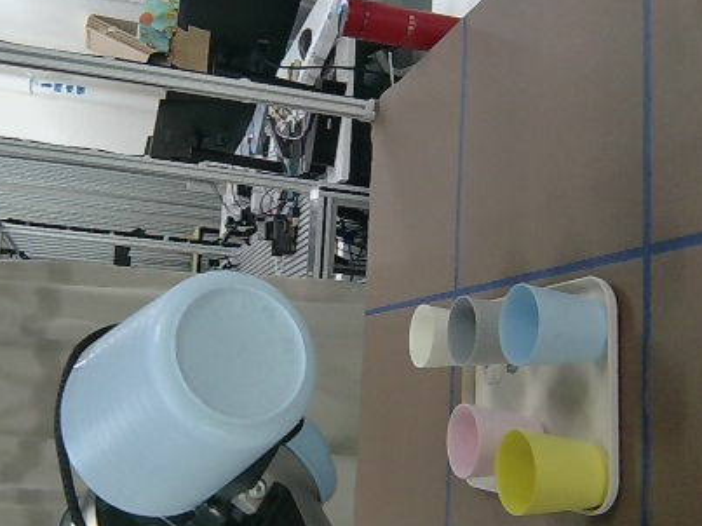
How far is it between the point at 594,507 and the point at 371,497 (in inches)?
25.53

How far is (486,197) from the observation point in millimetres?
1045

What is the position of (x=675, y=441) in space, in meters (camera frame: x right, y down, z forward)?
(0.262, 0.145, 0.665)

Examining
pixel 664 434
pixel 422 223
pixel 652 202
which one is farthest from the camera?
pixel 422 223

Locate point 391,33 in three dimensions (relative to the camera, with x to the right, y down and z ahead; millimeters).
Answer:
(66, -384, 1361)

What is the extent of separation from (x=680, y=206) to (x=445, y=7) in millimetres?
935

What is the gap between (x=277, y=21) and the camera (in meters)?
2.249

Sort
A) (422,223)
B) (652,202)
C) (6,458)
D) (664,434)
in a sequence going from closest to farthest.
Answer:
1. (664,434)
2. (652,202)
3. (422,223)
4. (6,458)

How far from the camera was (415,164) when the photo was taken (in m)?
1.302

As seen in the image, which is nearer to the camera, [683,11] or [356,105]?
[683,11]

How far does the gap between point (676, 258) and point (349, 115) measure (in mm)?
907

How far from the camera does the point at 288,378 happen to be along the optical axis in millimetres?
353

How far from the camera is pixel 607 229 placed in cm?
78.6

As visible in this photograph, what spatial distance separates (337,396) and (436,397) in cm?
95.0

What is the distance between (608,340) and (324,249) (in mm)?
1411

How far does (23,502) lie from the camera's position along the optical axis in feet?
5.896

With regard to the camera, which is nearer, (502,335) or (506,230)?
(502,335)

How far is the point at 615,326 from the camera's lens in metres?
0.747

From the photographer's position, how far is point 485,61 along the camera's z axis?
3.565 feet

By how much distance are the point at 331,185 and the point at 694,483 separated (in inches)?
62.42

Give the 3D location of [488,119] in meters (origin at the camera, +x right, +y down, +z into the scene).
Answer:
(0.178, -0.187, 1.063)

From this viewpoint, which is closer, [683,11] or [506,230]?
[683,11]

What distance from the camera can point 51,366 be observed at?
186.4cm
